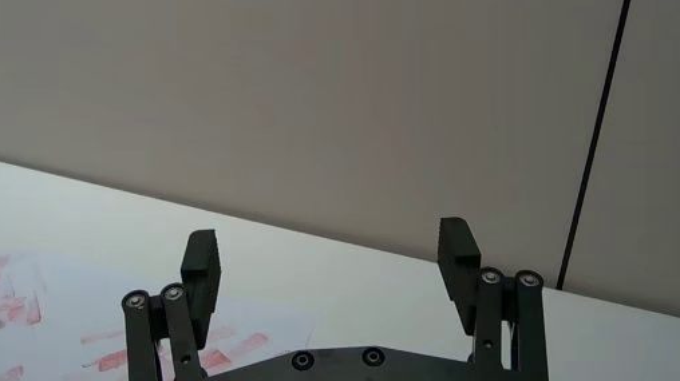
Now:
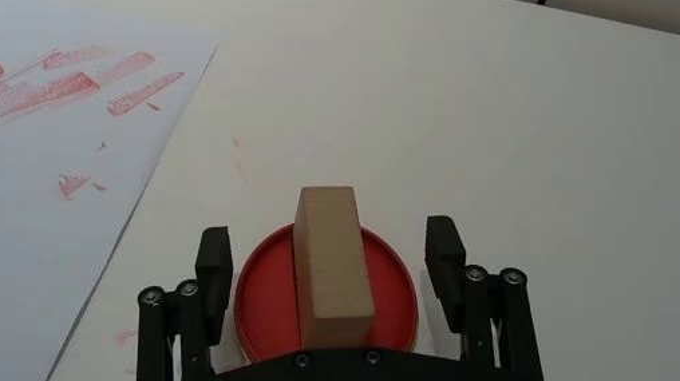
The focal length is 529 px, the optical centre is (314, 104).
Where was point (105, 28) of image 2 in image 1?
[229, 311]
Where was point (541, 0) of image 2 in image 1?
[559, 285]
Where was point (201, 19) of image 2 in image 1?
[299, 304]
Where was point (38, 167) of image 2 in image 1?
out of view
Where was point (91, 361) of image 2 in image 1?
out of view
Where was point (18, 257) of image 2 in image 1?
out of view
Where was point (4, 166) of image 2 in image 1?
out of view
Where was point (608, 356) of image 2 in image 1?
out of view
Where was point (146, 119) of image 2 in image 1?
out of view
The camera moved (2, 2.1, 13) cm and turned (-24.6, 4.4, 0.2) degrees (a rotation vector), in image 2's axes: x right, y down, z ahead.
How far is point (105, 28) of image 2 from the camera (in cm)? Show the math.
Match in image 1: (229, 311)
Lens distortion: small
Corrected for the turn = (229, 311) rotated by (24.6, -4.4, -0.2) degrees = (194, 76)
Shift in x = 194 - 105 = 89 px
Pixels from centre = 194 - 314 = -120 px
Depth = (focal length · move right - pixels from centre · move ahead) / shift = (529 · 2 - (-120) · 13) / 89 = (1058 - (-1560)) / 89 = 2618 / 89 = 29.4 cm
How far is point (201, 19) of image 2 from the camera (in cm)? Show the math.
Match in image 1: (299, 304)
Lens distortion: small
Corrected for the turn = (299, 304) rotated by (24.6, -4.4, -0.2) degrees = (260, 68)
Shift in x = 260 - 201 = 59 px
Pixels from centre = 260 - 314 = -54 px
Depth = (focal length · move right - pixels from centre · move ahead) / shift = (529 · 2 - (-54) · 13) / 59 = (1058 - (-702)) / 59 = 1760 / 59 = 29.8 cm
